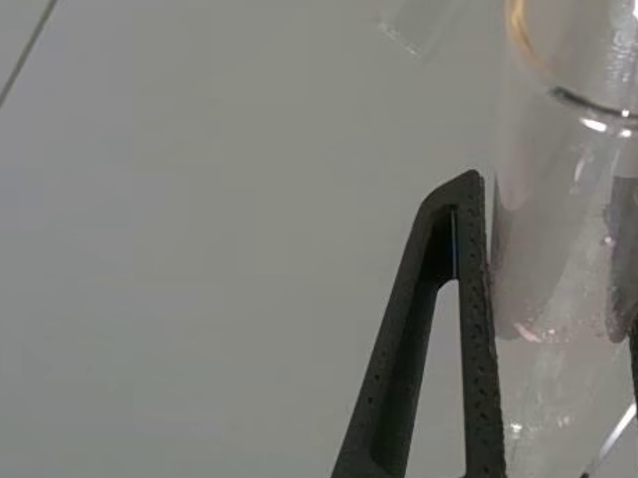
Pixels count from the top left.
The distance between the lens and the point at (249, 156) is 19 inches.
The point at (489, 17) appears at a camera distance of 17 inches.
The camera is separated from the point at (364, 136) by 18 inches.
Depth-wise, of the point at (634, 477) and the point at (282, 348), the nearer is the point at (634, 477).
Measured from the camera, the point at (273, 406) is 19 inches away.
